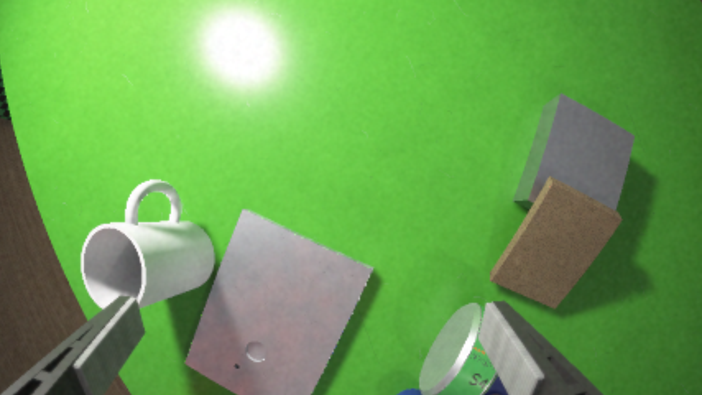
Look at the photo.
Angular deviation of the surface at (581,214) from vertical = 59 deg
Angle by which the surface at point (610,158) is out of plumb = 90 deg
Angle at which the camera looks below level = 84 deg
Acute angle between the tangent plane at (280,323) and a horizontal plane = 0 deg
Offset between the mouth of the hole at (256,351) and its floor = 0.004 metres
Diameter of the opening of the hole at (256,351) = 0.021 metres
